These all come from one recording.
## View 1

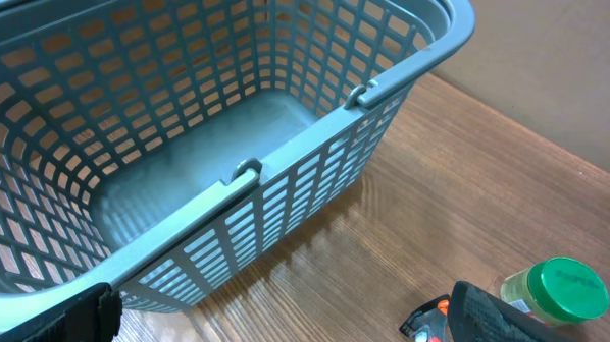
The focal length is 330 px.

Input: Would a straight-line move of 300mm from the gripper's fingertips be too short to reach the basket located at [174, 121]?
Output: Yes.
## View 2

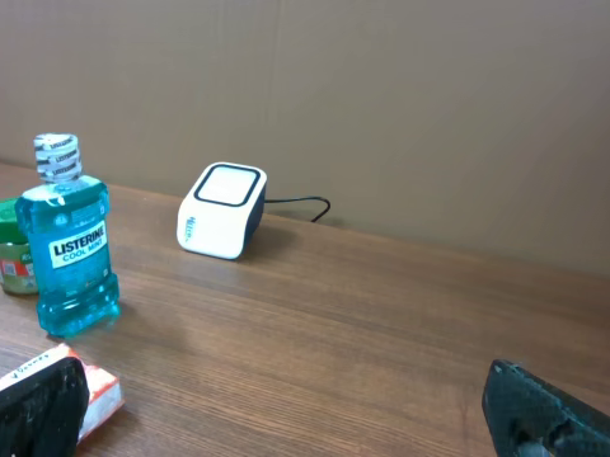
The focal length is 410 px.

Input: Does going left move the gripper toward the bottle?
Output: Yes.
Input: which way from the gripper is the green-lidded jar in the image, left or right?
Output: Left.
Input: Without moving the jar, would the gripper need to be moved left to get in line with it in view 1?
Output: No.
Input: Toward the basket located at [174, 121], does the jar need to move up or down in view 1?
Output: Up.
